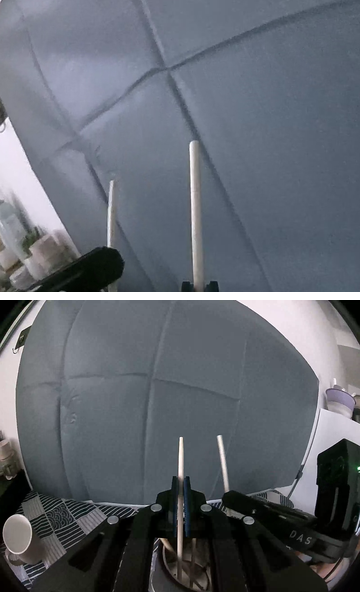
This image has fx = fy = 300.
**Question:** Does the point at (105, 80) appear closer to the camera than the point at (350, 234) in this picture?
**Answer:** No

**Question:** How far into the scene is the point at (282, 102), counting from the camera? Tell me briefly.
**Answer:** 0.244 metres or so.

**Question:** What's the camera depth reading for the point at (107, 127)? Tell me briefly.
**Answer:** Its depth is about 0.374 metres.

**Question:** am i right that the point at (238, 55) is further from camera than the point at (39, 29)
**Answer:** No

**Question:** Tell me the distance between the point at (105, 80) and the point at (282, 102). Tell me briefly.
**Answer:** Around 0.210 metres, point to point.

**Question:** Kindly provide the distance between the point at (107, 127) and the point at (238, 55). Tell me briefly.
**Answer:** Approximately 0.196 metres.

**Question:** The point at (74, 106) — depth? Tell me briefly.
**Answer:** The point at (74, 106) sits about 0.399 metres away.

